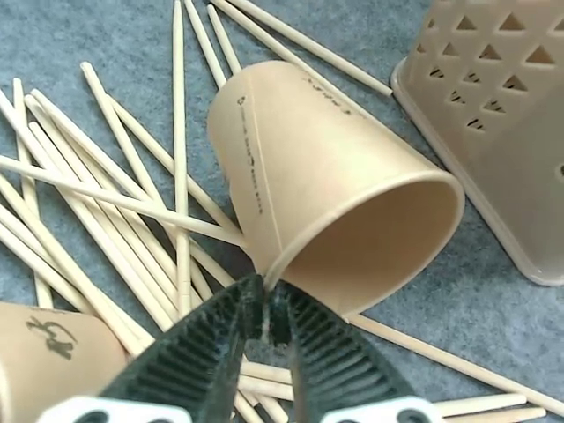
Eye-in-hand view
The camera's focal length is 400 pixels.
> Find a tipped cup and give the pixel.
(x=326, y=167)
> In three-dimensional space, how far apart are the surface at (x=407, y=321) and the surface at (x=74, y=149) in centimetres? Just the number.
18.5
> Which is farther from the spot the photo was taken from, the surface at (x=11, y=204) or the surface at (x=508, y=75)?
surface at (x=11, y=204)
